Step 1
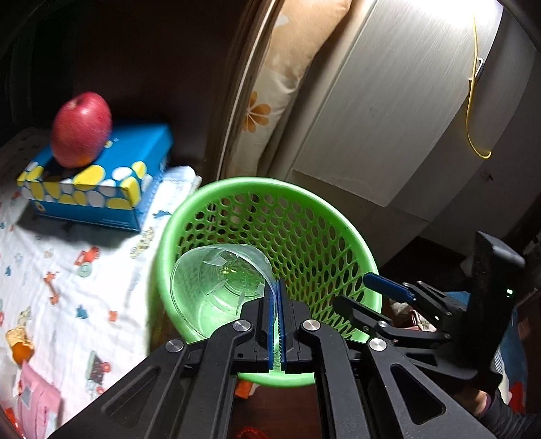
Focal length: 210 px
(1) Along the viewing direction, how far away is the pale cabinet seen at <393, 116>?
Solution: I'd say 17.5 inches.
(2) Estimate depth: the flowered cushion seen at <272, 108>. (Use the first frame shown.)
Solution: Roughly 21.7 inches.
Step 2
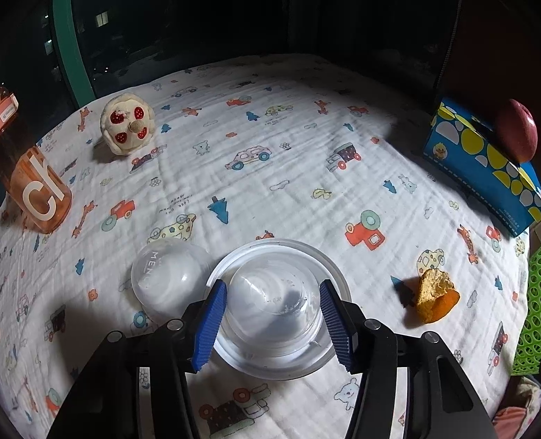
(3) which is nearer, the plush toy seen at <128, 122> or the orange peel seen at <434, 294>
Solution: The orange peel, I think.
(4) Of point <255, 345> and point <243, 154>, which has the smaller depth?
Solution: Looks like point <255, 345>.
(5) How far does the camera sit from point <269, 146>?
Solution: 9.4 inches, roughly.
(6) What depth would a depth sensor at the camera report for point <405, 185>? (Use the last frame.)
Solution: It's about 8.1 inches away.
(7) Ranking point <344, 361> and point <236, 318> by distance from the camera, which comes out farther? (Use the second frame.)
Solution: Point <236, 318> is further.
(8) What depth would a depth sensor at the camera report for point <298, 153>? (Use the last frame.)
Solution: About 9.1 inches.
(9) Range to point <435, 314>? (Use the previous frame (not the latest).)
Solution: Somewhere near 5.5 inches.
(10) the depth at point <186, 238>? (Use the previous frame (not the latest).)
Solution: The depth is 9.6 inches.
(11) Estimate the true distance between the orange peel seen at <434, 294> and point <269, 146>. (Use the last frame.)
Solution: Just about 8.7 inches.
